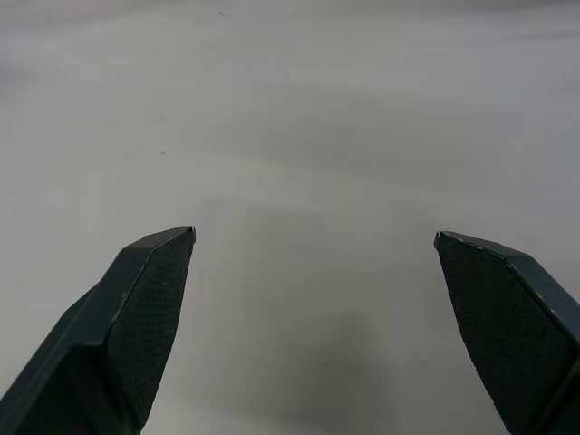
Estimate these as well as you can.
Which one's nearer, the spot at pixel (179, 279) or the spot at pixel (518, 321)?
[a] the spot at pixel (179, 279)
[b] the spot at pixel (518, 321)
b
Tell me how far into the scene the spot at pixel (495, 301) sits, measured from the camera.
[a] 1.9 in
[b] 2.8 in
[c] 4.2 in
b
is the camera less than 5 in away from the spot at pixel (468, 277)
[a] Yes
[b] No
a
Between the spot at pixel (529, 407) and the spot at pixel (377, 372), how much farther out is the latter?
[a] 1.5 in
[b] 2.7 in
a
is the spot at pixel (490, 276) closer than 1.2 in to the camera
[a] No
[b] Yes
a
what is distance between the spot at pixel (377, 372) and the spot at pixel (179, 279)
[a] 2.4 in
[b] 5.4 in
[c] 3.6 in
a
